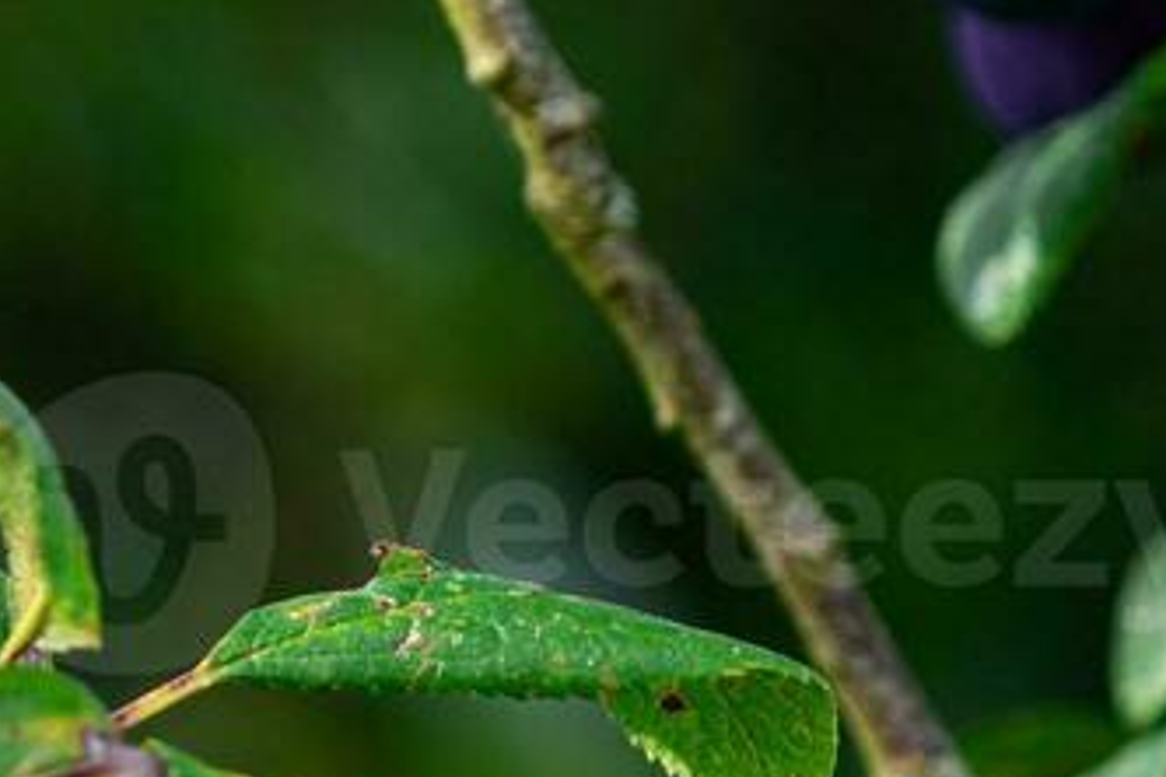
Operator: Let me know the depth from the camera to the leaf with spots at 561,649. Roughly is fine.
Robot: 0.43 m
